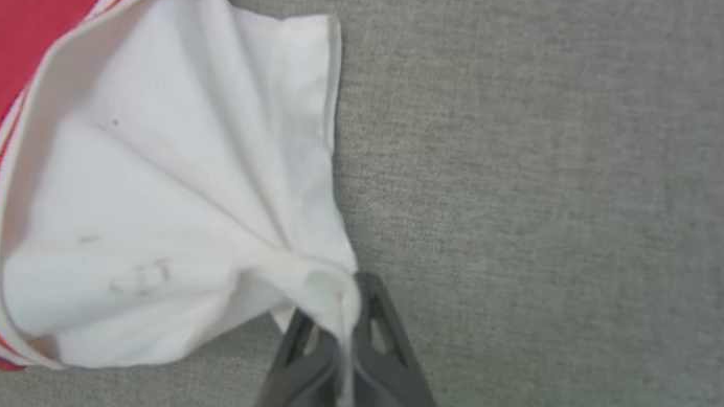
(1) What's the distance from my viewpoint to the surface at x=132, y=280 (centimeters)? Return JSON.
Solution: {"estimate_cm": 12.4}
(2) What depth would a depth sensor at the camera report for the surface at x=235, y=217 (centimeters)? Return JSON.
Solution: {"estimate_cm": 13.3}
(3) Report the depth value at the surface at x=714, y=62. I need it in centimeters. Return JSON.
Solution: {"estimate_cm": 15.4}
(4) The surface at x=182, y=48 — depth (centimeters)? Return JSON.
Solution: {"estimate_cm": 14.5}
(5) the depth at the surface at x=242, y=86 (centimeters)? Return JSON.
Solution: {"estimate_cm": 14.7}
(6) What's the distance to the surface at x=15, y=365 from the camera position (centimeters)? Return JSON.
Solution: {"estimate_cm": 14.6}
(7) Compute the depth of the surface at x=639, y=301 in camera coordinates. I need it in centimeters. Return JSON.
Solution: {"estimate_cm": 14.0}
(8) I want to know how far the surface at x=639, y=301 is from the surface at x=242, y=86. I need it in centimeters. Return JSON.
Solution: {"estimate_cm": 12.5}
